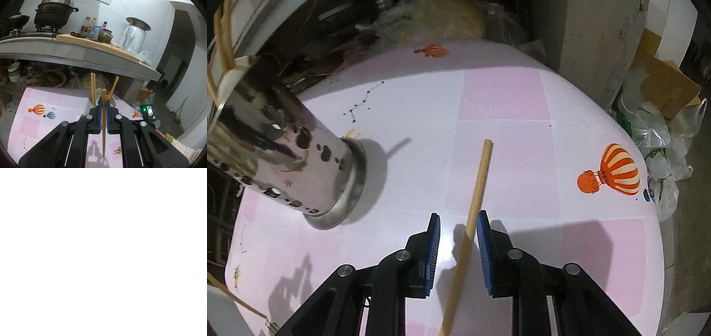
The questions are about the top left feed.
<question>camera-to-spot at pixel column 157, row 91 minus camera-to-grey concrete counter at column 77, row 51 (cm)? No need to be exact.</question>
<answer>252</answer>
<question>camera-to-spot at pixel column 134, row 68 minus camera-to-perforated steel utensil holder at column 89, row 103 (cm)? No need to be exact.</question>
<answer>16</answer>
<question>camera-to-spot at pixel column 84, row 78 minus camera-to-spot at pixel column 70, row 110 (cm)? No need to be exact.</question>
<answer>22</answer>
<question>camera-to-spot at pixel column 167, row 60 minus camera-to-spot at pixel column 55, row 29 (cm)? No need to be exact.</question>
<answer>297</answer>
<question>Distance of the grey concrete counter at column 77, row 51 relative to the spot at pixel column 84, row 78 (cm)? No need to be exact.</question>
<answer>31</answer>
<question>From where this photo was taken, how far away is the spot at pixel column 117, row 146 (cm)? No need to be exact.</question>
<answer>27</answer>
